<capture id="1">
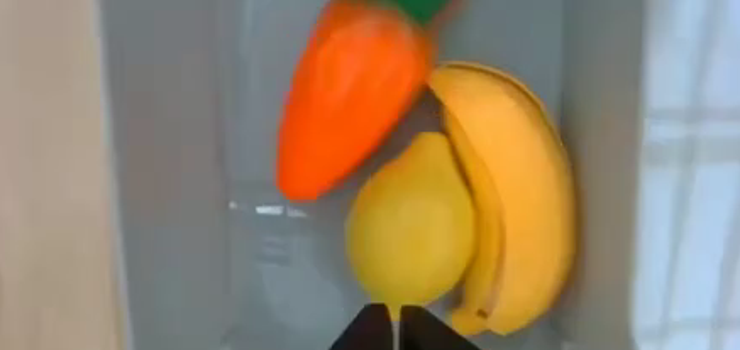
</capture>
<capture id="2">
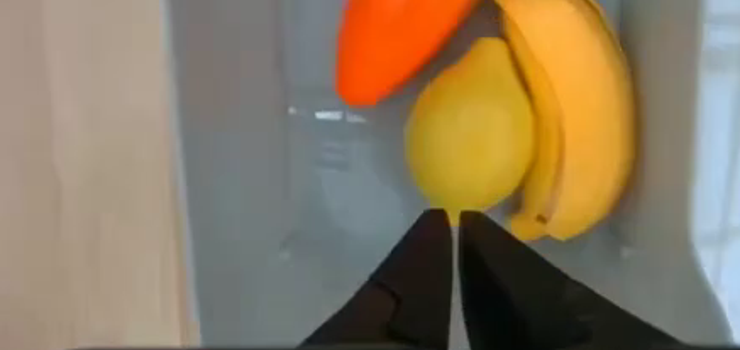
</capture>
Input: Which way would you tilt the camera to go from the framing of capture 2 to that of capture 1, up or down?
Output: up
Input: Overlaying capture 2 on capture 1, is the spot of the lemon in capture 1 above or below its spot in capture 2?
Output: below
